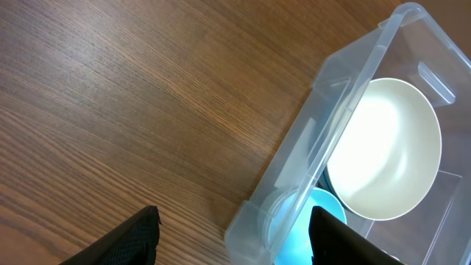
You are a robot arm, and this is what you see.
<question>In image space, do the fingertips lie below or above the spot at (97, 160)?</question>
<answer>below</answer>
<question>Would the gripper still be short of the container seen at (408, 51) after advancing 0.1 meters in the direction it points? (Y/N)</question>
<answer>Y</answer>
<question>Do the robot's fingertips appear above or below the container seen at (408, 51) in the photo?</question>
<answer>below</answer>
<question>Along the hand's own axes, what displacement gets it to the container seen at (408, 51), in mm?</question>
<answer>right: 227 millimeters; up: 31 millimeters; forward: 256 millimeters</answer>
